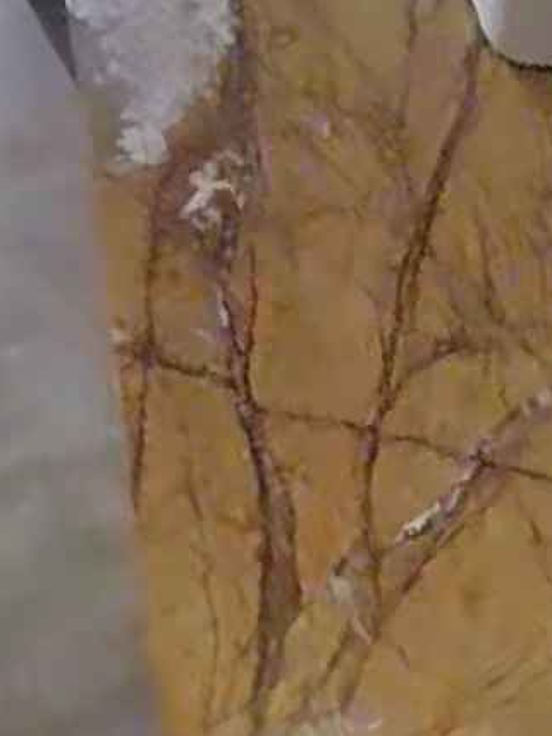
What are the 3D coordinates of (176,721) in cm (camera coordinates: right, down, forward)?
(-5.0, 18.1, 62.8)

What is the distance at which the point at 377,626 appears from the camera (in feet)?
2.076

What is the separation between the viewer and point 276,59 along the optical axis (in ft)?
2.561

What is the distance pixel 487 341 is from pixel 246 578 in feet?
0.652

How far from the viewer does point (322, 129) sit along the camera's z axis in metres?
0.766

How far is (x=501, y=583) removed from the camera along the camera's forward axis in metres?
0.640

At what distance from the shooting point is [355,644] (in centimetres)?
63.0

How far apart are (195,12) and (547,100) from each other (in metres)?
0.243

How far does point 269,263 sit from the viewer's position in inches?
28.81

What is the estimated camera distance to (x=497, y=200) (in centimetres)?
73.9

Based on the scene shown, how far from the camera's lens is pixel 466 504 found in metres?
0.660

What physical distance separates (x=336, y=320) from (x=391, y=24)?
238 mm

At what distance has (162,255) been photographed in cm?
73.6

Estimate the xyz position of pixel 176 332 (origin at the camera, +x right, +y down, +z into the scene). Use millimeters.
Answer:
(-59, -22, 717)

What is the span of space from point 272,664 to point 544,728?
0.469 ft

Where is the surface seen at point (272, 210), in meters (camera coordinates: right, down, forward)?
(-0.002, -0.099, 0.743)

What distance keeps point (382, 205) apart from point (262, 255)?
0.276 ft

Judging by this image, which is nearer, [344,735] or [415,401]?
[344,735]

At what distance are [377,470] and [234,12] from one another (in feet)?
1.062
